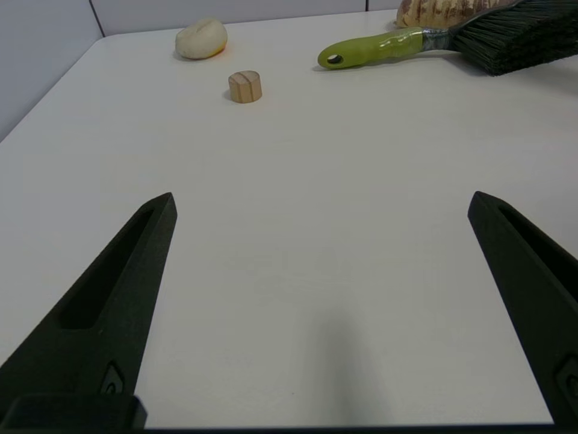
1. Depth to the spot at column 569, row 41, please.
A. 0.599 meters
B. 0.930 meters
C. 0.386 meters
C
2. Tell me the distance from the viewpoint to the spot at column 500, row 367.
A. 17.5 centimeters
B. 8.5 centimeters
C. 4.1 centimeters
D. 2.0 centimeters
A
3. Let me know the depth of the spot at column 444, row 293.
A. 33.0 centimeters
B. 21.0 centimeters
B
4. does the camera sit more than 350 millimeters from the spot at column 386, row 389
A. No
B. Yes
A
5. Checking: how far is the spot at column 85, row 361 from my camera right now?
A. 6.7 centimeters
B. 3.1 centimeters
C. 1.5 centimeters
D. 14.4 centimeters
A
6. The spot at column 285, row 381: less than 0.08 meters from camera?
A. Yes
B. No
B
